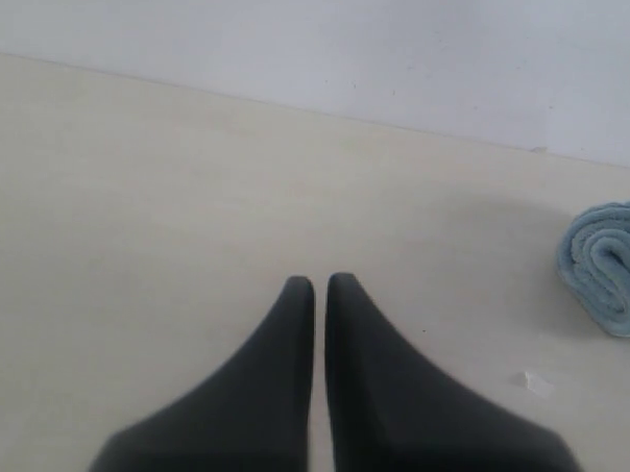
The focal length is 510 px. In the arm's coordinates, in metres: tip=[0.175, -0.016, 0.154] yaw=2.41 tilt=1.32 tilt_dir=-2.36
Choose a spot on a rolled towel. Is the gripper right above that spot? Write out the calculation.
Rolled towel: at (609, 269)
Spot straight below the gripper: below the picture
Gap right in the picture: about 0.241 m
Gap up in the picture: about 0.202 m
Picture right, in the arm's axes = (cos(yaw), sin(yaw)) = (cos(2.41), sin(2.41)) = (-0.744, 0.668)
Picture up, in the arm's axes = (-sin(yaw), cos(yaw)) = (-0.668, -0.744)
Move = gap right * picture right + gap up * picture up = 0.241 * (-0.744, 0.668) + 0.202 * (-0.668, -0.744) = (-0.314, 0.011) m
Target = tip + move = (0.175, -0.016) + (-0.314, 0.011) = (-0.139, -0.005) m
Distance to move = sqrt((-0.314)^2 + 0.011^2) = 0.314 m
Lined up (within 0.02 m)? 0.314 >= 0.02, so no
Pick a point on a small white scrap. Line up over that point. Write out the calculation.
Small white scrap: at (536, 381)
Spot straight below the gripper: below the picture
Gap right in the picture: about 0.186 m
Gap up in the picture: about 0.136 m
Picture right, in the arm's axes = (cos(yaw), sin(yaw)) = (cos(2.41), sin(2.41)) = (-0.744, 0.668)
Picture up, in the arm's axes = (-sin(yaw), cos(yaw)) = (-0.668, -0.744)
Move = gap right * picture right + gap up * picture up = 0.186 * (-0.744, 0.668) + 0.136 * (-0.668, -0.744) = (-0.229, 0.023) m
Target = tip + move = (0.175, -0.016) + (-0.229, 0.023) = (-0.054, 0.007) m
Distance to move = sqrt((-0.229)^2 + 0.023^2) = 0.230 m
Lined up before the move (within 0.02 m)? 0.230 >= 0.02, so no
